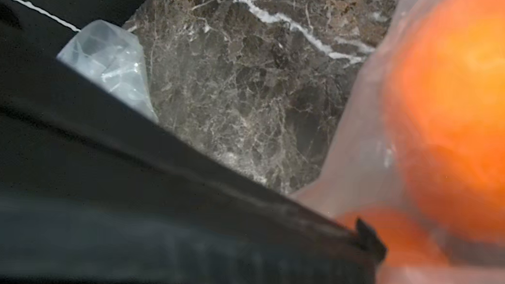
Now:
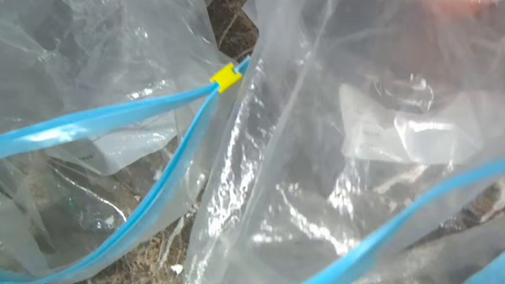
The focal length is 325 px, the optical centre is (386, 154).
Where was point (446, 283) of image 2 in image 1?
out of view
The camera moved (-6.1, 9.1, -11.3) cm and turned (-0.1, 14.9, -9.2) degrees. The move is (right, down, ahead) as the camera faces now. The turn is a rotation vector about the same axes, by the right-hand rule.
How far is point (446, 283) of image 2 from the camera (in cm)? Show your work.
Match in image 1: out of view, so can't triangulate
Estimated depth ≈ 19.3 cm
